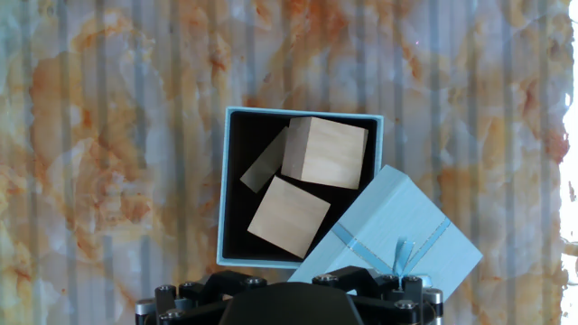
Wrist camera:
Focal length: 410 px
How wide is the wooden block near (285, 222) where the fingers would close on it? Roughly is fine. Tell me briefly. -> roughly 6 centimetres
